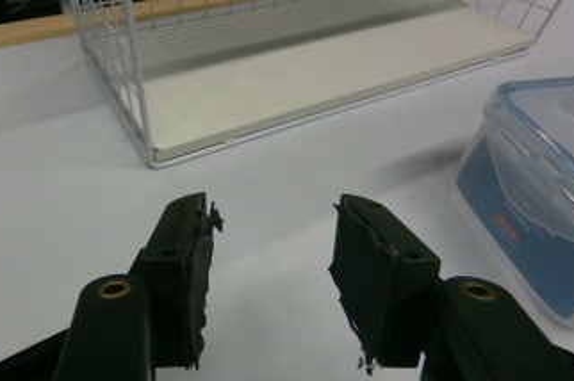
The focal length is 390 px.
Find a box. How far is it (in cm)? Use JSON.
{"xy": [535, 180], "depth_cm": 18.5}
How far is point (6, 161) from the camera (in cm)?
24.7
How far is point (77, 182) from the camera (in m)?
0.238
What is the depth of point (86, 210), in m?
0.223
